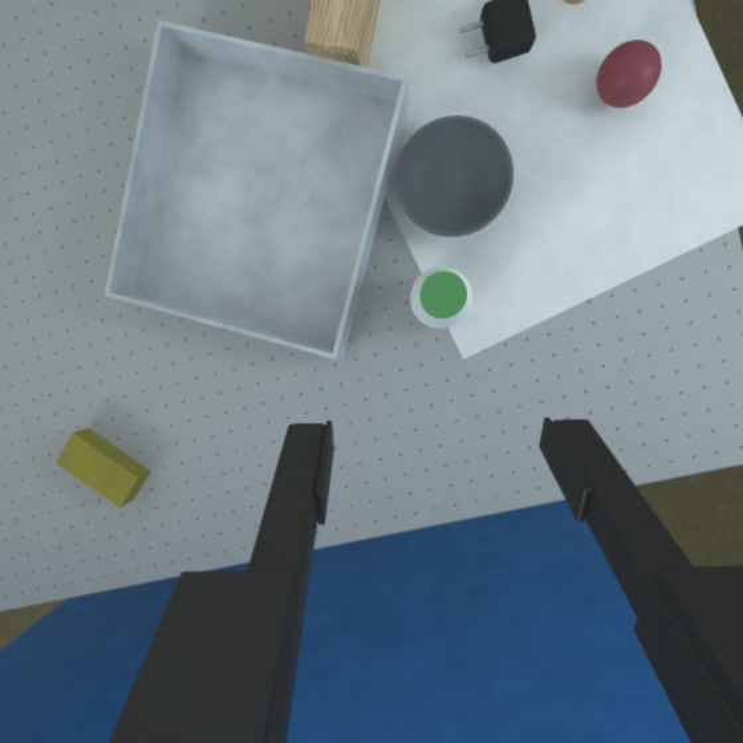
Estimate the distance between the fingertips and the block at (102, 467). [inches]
15.3
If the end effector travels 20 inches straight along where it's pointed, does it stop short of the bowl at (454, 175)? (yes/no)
no
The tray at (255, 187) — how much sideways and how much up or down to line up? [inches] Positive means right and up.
-4.8, 1.4
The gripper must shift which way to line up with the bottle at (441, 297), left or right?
right
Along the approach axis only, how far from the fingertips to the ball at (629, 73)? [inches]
10.7
